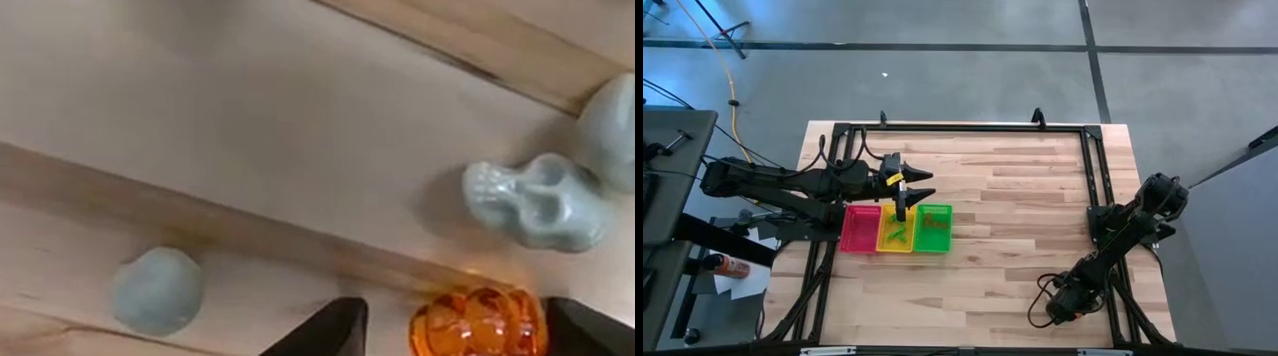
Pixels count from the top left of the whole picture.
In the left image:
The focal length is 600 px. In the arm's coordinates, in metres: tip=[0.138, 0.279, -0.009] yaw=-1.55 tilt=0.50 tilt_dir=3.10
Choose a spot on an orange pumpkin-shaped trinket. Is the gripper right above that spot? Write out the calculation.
Orange pumpkin-shaped trinket: at (476, 331)
Going straight down, the gripper lands at: (461, 315)
Error right in the picture ≈ 0.001 m
Error up in the picture ≈ 0.009 m (as if seen from straight overhead; perspective puts the point's pixel below the landing spot)
Picture right, in the arm's axes = (cos(yaw), sin(yaw)) = (cos(-1.55), sin(-1.55)) = (0.021, -1.000)
Picture up, in the arm's axes = (-sin(yaw), cos(yaw)) = (1.000, 0.021)
Move = error right · picture right + error up · picture up = 0.001 · (0.021, -1.000) + 0.009 · (1.000, 0.021) = (0.009, -0.001) m
Target = tip + move = (0.138, 0.279) + (0.009, -0.001) = (0.147, 0.278) m
Distance to move = √(0.009² + (-0.001)²) = 0.009 m
Lined up (within 0.02 m)? 0.009 < 0.02, so yes
